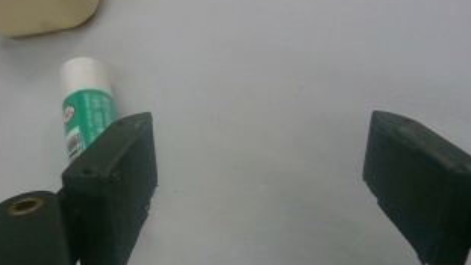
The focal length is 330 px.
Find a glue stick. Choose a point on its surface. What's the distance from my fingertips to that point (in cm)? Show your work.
Where the fingertips would meet: at (263, 161), depth ≈ 11.2 cm
Glue stick: at (87, 103), depth ≈ 15.8 cm
Forward = object depth - fingertip depth = 15.8 - 11.2 = 4.6 cm
Right of the fingertips ≈ -8.1 cm
Down from the fingertips ≈ -2.4 cm
Total distance = sqrt(forward^2 + right^2 + down^2) = sqrt(4.6^2 + (-8.1)^2 + (-2.4)^2) = 9.6 cm
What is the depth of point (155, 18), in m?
0.220
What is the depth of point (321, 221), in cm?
13.8
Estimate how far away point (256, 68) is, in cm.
18.6
